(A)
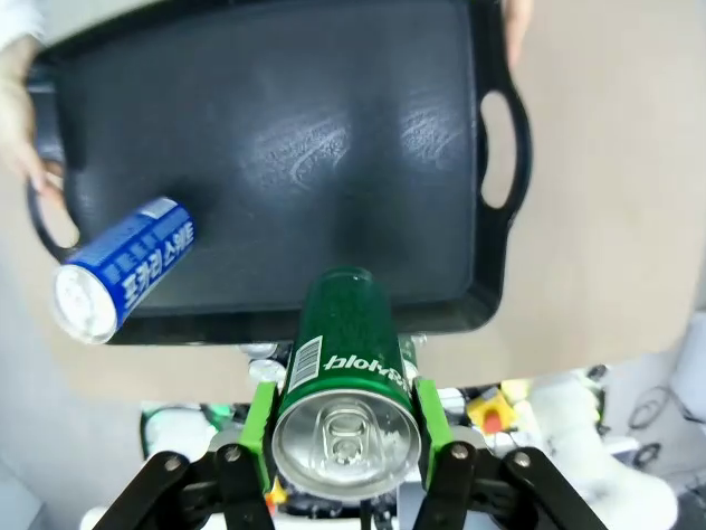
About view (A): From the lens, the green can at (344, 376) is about 12 centimetres away.
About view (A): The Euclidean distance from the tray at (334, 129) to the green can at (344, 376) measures 24 centimetres.
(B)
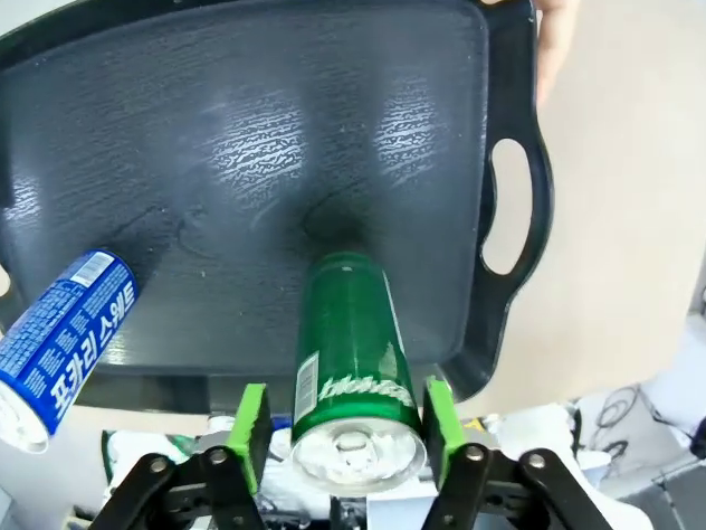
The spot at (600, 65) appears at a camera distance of 34 centimetres.
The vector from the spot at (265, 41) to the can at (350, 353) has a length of 19 centimetres.
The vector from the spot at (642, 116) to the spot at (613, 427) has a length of 232 centimetres.
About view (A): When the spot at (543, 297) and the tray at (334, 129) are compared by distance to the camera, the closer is the tray at (334, 129).
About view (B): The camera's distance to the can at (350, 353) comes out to 15 centimetres.
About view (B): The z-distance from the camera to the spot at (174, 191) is 25 centimetres.
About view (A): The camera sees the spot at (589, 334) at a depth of 55 centimetres.
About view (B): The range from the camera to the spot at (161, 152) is 24 centimetres.
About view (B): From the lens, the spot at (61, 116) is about 22 centimetres away.
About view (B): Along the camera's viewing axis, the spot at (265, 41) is 21 centimetres out.
